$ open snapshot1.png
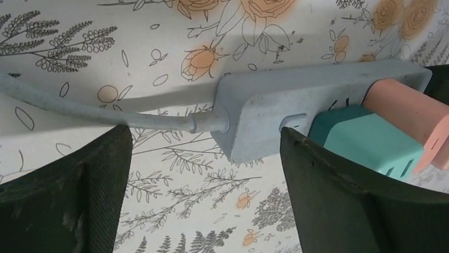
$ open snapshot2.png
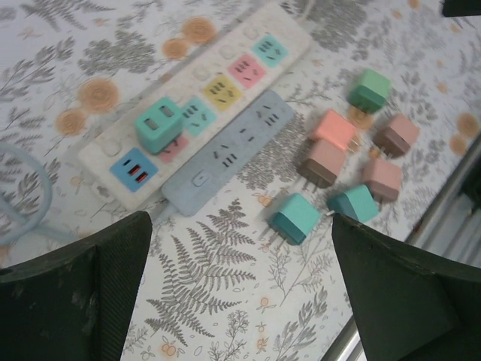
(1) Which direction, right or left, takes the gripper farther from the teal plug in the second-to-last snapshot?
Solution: left
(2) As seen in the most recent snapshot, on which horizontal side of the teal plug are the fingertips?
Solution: right
